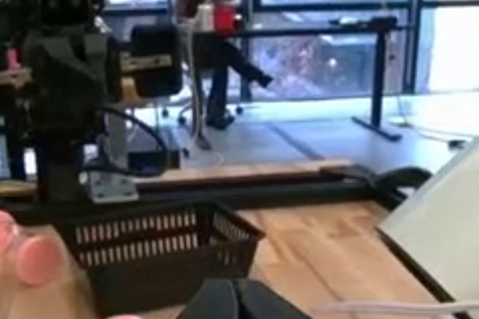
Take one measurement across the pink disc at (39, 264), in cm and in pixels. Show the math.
Real size ≈ 4.3 cm
Edge pixels: (30, 237), (46, 282)
Apparent size = √((46 - 30)² + (282 - 237)²) = 48 px
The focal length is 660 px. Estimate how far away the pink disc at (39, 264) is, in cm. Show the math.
Distance = focal length × real size / apparent size = 660 × 4.3 / 48 = 59.1 cm
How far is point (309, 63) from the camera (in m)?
4.486
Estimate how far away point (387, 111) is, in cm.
433.4
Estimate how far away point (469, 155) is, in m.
0.423
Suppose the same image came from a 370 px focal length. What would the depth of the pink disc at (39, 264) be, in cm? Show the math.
Distance = focal length × real size / apparent size = 370 × 4.3 / 48 = 33.1 cm
